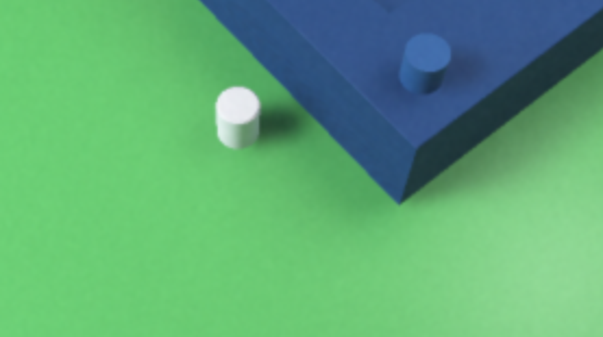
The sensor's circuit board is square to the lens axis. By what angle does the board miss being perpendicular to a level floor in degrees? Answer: 62
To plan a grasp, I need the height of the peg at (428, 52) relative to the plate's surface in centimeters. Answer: 2.2
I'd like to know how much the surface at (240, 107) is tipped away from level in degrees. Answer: 1
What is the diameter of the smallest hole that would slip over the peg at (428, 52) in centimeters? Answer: 2.3
